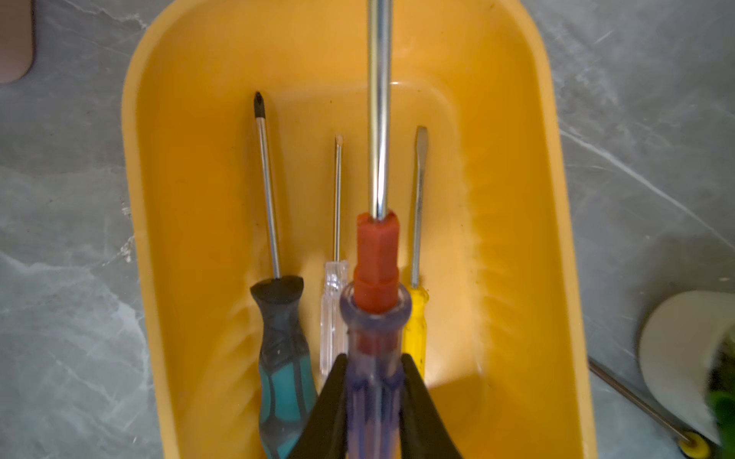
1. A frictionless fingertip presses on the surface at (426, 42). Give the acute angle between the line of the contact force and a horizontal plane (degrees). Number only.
5
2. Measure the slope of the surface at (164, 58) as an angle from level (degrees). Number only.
75
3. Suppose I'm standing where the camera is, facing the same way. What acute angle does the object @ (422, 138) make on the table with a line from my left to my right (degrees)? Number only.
87
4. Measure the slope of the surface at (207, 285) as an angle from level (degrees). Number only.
82
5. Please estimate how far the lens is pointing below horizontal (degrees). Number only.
88
